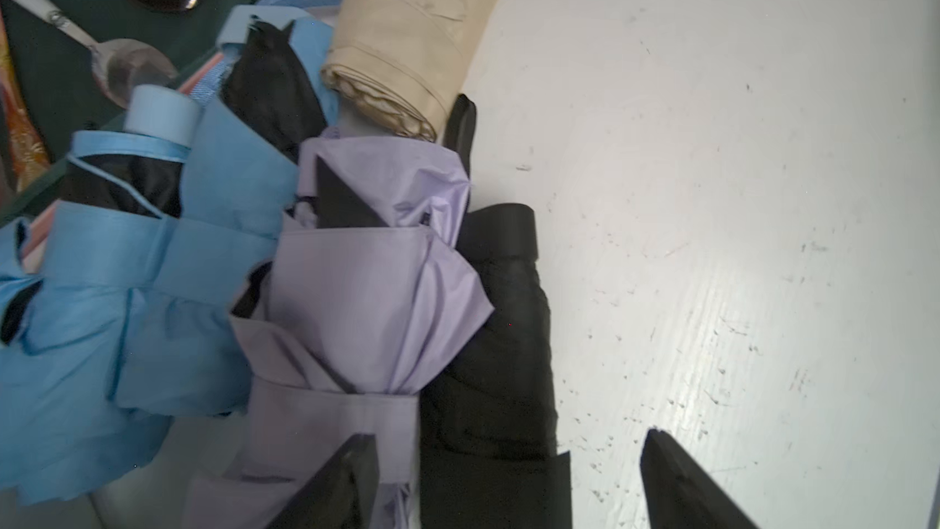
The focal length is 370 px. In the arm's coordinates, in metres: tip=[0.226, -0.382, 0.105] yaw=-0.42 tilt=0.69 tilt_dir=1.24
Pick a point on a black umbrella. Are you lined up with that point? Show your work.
Black umbrella: pixel (491, 372)
Spot straight below the gripper: (518, 409)
Offset right in the image ≈ -0.011 m
Offset up in the image ≈ 0.012 m
Image right, in the arm's axes = (cos(yaw), sin(yaw)) = (cos(-0.42), sin(-0.42)) = (0.913, -0.408)
Image up, in the arm's axes = (-sin(yaw), cos(yaw)) = (0.408, 0.913)
Move = offset right · image right + offset up · image up = -0.011 · (0.913, -0.408) + 0.012 · (0.408, 0.913) = (-0.005, 0.015) m
Target = tip + move = (0.226, -0.382) + (-0.005, 0.015) = (0.221, -0.367) m
Length of the move = √((-0.005)² + 0.015²) = 0.016 m
Lined up (within 0.02 m)? 0.016 < 0.02, so yes
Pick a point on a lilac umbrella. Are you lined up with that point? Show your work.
Lilac umbrella: pixel (364, 280)
Spot straight below the gripper: (518, 409)
Offset right in the image ≈ -0.056 m
Offset up in the image ≈ 0.044 m
Image right, in the arm's axes = (cos(yaw), sin(yaw)) = (cos(-0.42), sin(-0.42)) = (0.913, -0.408)
Image up, in the arm's axes = (-sin(yaw), cos(yaw)) = (0.408, 0.913)
Move = offset right · image right + offset up · image up = -0.056 · (0.913, -0.408) + 0.044 · (0.408, 0.913) = (-0.033, 0.063) m
Target = tip + move = (0.226, -0.382) + (-0.033, 0.063) = (0.193, -0.319) m
Length of the move = √((-0.033)² + 0.063²) = 0.071 m
Lined up (within 0.02 m)? 0.071 ≥ 0.02, so no
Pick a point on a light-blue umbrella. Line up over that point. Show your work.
Light-blue umbrella: pixel (99, 314)
Spot straight below the gripper: (518, 409)
Offset right in the image ≈ -0.174 m
Offset up in the image ≈ 0.033 m
Image right, in the arm's axes = (cos(yaw), sin(yaw)) = (cos(-0.42), sin(-0.42)) = (0.913, -0.408)
Image up, in the arm's axes = (-sin(yaw), cos(yaw)) = (0.408, 0.913)
Move = offset right · image right + offset up · image up = -0.174 · (0.913, -0.408) + 0.033 · (0.408, 0.913) = (-0.145, 0.101) m
Target = tip + move = (0.226, -0.382) + (-0.145, 0.101) = (0.081, -0.281) m
Length of the move = √((-0.145)² + 0.101²) = 0.177 m
Lined up before moving (within 0.02 m)? 0.177 ≥ 0.02, so no
